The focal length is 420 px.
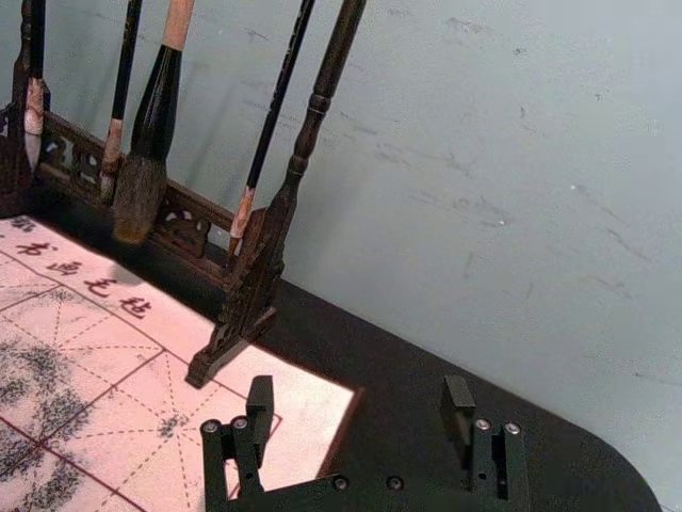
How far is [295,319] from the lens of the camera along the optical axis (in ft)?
1.306

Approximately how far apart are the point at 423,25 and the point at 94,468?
1.268 feet

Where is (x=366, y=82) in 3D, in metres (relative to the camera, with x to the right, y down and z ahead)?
(0.025, -0.155, 0.373)

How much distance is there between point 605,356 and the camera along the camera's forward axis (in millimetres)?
381

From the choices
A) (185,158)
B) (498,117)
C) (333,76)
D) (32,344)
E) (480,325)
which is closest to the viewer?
(333,76)

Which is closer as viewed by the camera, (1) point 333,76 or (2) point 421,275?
(1) point 333,76

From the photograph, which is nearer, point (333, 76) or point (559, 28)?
point (333, 76)

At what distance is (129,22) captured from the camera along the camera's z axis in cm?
27.3

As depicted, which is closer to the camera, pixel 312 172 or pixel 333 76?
pixel 333 76

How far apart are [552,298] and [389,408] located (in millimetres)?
180

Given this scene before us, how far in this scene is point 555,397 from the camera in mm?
406

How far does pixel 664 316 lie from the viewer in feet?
1.172

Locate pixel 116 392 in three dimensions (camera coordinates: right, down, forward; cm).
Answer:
(-14.0, 8.6, 26.4)

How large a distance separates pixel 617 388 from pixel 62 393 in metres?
0.449

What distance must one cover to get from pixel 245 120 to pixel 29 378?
28.3 centimetres

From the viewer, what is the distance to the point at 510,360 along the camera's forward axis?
0.407 metres

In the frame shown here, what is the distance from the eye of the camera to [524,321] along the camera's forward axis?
1.290ft

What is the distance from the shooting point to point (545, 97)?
33.7 centimetres

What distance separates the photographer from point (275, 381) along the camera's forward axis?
1.051ft

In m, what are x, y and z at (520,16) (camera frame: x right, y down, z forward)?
(0.143, -0.188, 0.326)

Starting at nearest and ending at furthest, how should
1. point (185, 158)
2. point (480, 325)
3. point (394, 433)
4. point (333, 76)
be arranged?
1. point (333, 76)
2. point (394, 433)
3. point (480, 325)
4. point (185, 158)

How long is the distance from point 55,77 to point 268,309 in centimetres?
37.1

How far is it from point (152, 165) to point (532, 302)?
0.339 meters
